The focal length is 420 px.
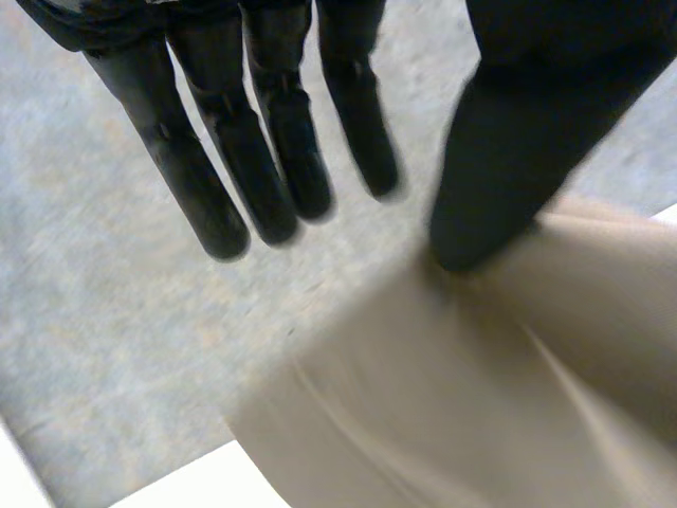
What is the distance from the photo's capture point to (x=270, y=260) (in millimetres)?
568

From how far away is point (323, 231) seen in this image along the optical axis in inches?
22.93

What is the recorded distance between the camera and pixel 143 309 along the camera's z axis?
21.11 inches

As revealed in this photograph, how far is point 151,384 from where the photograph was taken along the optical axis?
54.4cm

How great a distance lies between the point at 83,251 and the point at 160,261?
3.63 inches

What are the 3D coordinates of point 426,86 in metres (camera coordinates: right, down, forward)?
(0.127, -0.250, 0.603)

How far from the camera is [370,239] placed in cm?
59.8

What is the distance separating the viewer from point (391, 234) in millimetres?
604

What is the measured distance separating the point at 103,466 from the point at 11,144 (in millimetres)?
419

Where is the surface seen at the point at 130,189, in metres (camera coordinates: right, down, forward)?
(-0.265, -0.086, 0.525)

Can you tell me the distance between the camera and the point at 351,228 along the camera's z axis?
0.591 meters

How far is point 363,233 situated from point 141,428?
0.397 metres

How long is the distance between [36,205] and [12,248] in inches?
2.31

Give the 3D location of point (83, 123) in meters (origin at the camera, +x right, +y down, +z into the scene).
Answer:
(-0.316, -0.166, 0.508)

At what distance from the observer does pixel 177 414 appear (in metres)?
0.553

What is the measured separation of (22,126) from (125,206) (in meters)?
0.146

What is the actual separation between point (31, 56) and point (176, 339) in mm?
383

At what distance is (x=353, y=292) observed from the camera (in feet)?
1.953
